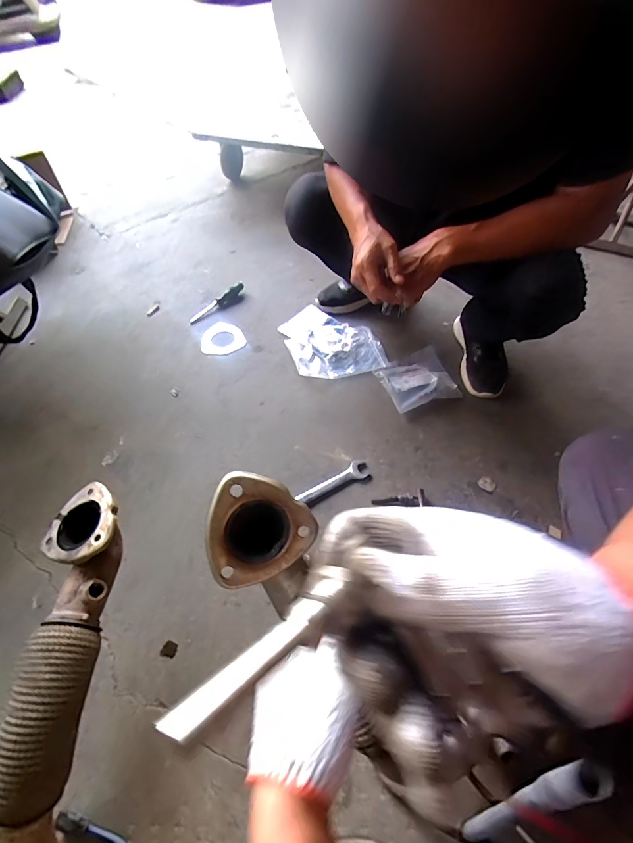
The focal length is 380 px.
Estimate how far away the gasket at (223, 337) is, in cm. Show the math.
Opposite edges: (200, 340), (246, 340)
Physical size ≈ 12.2 cm
Size in the image = 246 - 200 = 46 px
Depth = focal length · physical size / size in the image = 380 · 12.2 / 46 = 100.8 cm
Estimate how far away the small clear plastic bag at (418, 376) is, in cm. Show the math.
Opposite edges: (389, 396), (446, 371)
Physical size ≈ 14.9 cm
Size in the image = √((446 - 389)² + (396 - 371)²) = 62 px
Depth = focal length · physical size / size in the image = 380 · 14.9 / 62 = 91.3 cm
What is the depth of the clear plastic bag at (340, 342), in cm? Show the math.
Opposite edges: (284, 343), (381, 344)
Physical size ≈ 25.3 cm
Size in the image = √((381 - 284)² + (344 - 343)²) = 97 px
Depth = focal length · physical size / size in the image = 380 · 25.3 / 97 = 99.1 cm
